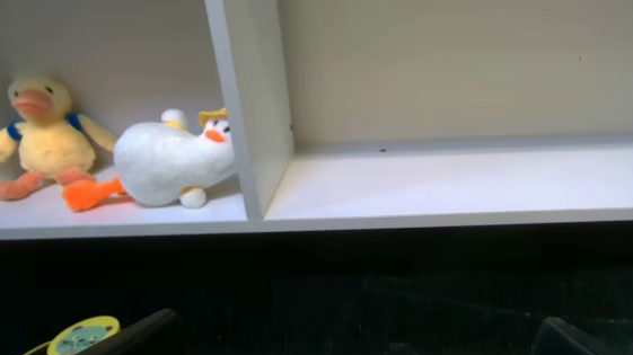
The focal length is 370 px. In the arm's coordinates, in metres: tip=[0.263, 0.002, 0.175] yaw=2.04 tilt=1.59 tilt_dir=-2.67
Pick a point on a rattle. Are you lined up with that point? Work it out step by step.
Rattle: at (78, 336)
Going straight down, the gripper lands: below the image
Error right in the image ≈ -0.250 m
Error up in the image ≈ 0.144 m
Image right, in the arm's axes = (cos(yaw), sin(yaw)) = (cos(2.04), sin(2.04)) = (-0.452, 0.892)
Image up, in the arm's axes = (-sin(yaw), cos(yaw)) = (-0.892, -0.452)
Move = error right · image right + error up · image up = -0.250 · (-0.452, 0.892) + 0.144 · (-0.892, -0.452) = (-0.015, -0.288) m
Target = tip + move = (0.263, 0.002) + (-0.015, -0.288) = (0.248, -0.286) m
Length of the move = √((-0.015)² + (-0.288)²) = 0.288 m
Lined up (within 0.02 m)? 0.288 ≥ 0.02, so no
